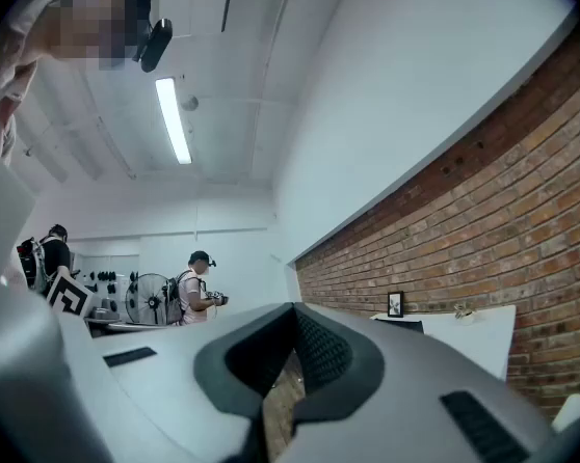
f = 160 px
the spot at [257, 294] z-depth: 237 centimetres
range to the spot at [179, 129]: 136 centimetres
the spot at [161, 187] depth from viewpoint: 254 centimetres
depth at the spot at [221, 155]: 237 centimetres
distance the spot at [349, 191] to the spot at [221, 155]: 231 centimetres
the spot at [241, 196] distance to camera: 293 centimetres
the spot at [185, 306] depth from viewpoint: 134 centimetres
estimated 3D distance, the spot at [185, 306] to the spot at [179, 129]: 189 centimetres
